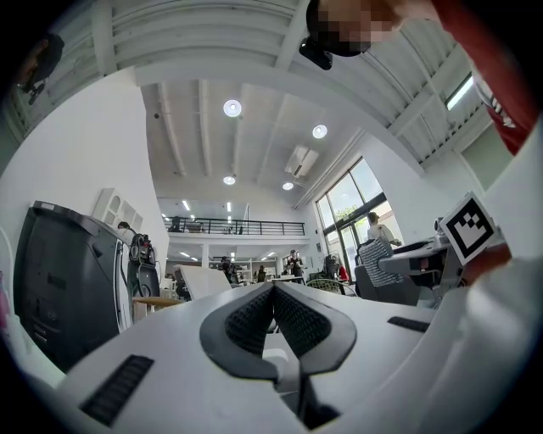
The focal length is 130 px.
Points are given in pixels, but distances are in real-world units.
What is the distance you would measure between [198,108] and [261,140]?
2.510 m

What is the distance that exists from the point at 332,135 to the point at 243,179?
13.675 feet

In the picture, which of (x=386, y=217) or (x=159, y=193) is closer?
(x=386, y=217)

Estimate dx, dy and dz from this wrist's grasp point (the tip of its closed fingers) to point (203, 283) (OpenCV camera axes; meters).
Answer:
(-0.316, 0.240, 0.403)

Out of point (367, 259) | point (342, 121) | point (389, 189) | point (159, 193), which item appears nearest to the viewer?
point (367, 259)

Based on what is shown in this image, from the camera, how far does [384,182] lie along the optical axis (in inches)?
111.93

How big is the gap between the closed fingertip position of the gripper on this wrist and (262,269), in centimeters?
484.6

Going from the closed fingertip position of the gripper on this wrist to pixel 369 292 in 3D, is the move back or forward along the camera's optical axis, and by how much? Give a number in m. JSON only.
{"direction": "forward", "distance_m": 0.518}

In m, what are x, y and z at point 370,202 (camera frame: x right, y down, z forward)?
(3.194, -0.549, 3.533)

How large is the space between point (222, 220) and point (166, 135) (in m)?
4.095

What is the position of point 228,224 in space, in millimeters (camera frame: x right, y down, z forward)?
(-1830, 219, 5434)

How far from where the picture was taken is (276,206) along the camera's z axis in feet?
20.310

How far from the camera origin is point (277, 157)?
4.982 metres

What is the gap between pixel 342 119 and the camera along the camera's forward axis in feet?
11.406

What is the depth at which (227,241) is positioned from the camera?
4.850m

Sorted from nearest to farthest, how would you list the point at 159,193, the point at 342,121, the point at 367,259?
the point at 367,259, the point at 342,121, the point at 159,193

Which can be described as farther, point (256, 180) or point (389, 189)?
point (256, 180)

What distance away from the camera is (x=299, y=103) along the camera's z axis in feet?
10.411

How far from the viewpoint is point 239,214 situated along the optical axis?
242.64 inches

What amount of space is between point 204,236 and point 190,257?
155.2 cm

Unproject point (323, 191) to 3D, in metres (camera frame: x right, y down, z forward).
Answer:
(2.257, -1.167, 5.229)

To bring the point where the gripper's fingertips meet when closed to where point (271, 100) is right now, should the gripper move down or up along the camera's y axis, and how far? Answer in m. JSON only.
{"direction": "up", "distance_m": 3.713}

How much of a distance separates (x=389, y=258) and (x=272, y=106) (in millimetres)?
4808

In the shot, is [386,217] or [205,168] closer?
[386,217]

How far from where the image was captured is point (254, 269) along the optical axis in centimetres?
536.3

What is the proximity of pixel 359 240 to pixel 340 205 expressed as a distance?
1.525 meters

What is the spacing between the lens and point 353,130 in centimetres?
332.2
